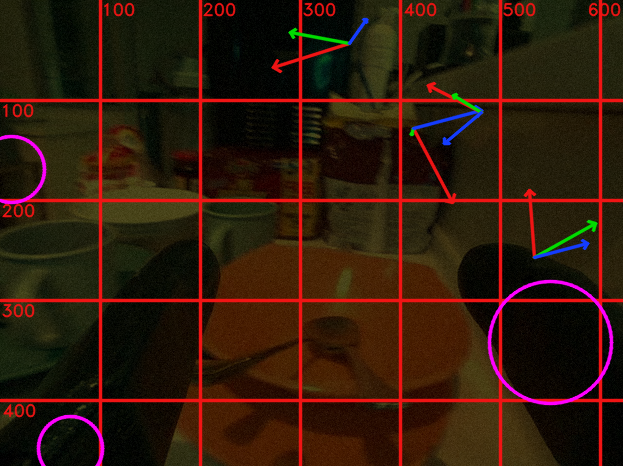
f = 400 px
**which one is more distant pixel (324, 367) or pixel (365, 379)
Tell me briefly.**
Farther: pixel (324, 367)

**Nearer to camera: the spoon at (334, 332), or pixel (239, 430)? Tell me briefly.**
Pixel (239, 430).

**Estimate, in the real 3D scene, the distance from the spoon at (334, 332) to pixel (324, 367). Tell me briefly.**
Close to 32 millimeters.

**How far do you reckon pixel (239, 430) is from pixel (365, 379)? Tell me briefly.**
Looks like 86 millimeters.

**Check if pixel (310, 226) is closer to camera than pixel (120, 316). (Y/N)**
N

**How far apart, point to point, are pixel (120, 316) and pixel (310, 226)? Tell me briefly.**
Straight line: 486 millimeters.

